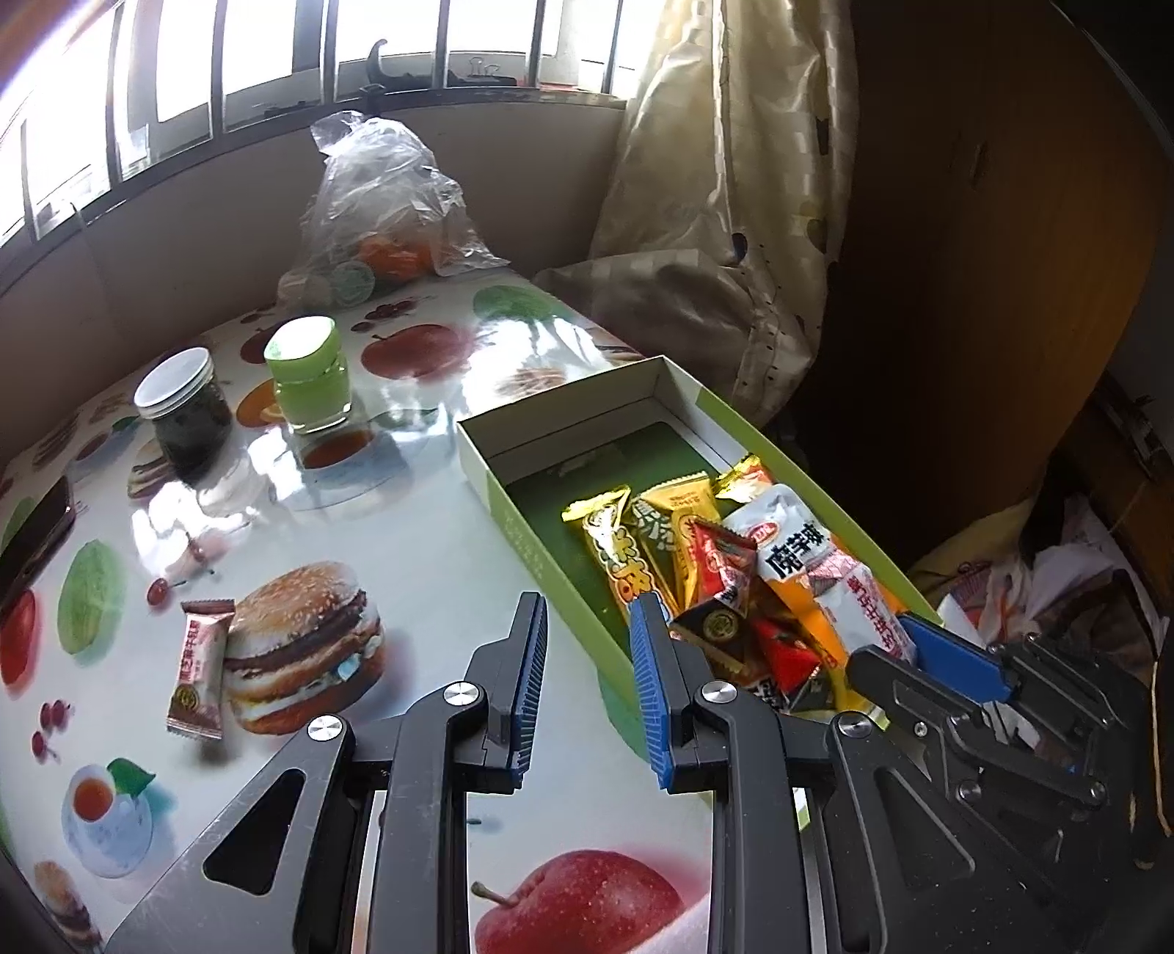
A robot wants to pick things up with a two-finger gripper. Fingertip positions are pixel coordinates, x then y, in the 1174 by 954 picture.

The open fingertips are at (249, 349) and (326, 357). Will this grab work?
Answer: No

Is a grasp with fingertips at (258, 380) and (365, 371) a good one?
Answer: Yes

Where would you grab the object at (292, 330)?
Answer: [[261, 396], [360, 354]]

